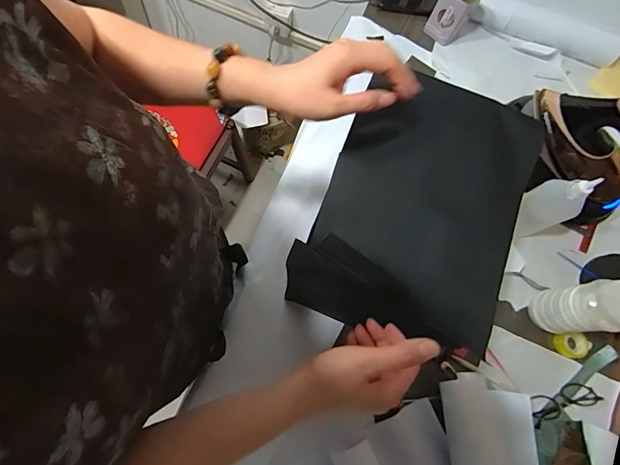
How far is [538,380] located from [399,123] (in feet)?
1.839

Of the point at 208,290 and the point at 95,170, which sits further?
the point at 208,290

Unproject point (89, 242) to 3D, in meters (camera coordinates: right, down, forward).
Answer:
(-0.128, 0.005, 0.201)

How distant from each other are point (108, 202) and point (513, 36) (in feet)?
3.444

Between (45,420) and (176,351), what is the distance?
0.128 metres

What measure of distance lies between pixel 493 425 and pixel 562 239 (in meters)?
0.402

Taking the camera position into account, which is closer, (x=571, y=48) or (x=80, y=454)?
(x=80, y=454)

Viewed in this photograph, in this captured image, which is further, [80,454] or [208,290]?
[208,290]

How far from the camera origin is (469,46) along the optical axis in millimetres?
972

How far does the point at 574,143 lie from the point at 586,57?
13.46 inches

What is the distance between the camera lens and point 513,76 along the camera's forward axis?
95.9 cm

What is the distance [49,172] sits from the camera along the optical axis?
17.9cm

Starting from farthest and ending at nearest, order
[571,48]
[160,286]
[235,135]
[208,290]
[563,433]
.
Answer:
[235,135] > [571,48] > [563,433] > [208,290] > [160,286]

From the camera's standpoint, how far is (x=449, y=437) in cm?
68.1

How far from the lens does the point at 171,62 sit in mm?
370

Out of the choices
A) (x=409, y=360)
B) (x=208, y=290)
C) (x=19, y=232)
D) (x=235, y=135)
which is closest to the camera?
(x=19, y=232)

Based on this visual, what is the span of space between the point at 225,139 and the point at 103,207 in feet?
3.228

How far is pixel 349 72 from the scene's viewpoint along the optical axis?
35.9 cm

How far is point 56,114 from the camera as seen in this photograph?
0.624 feet

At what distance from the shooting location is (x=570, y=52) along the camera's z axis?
37.18 inches

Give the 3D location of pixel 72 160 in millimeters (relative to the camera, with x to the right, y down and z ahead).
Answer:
(-132, -40, 192)

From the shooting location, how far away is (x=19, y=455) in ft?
0.565

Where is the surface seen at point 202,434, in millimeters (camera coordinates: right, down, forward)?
(-101, 187, 336)
